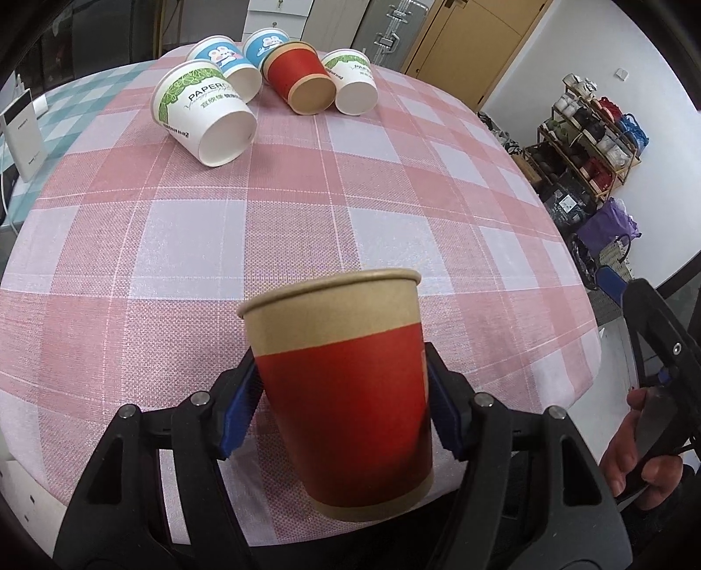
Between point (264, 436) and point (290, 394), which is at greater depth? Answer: Point (264, 436) lies farther out.
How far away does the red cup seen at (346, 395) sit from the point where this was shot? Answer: Around 0.078 m.
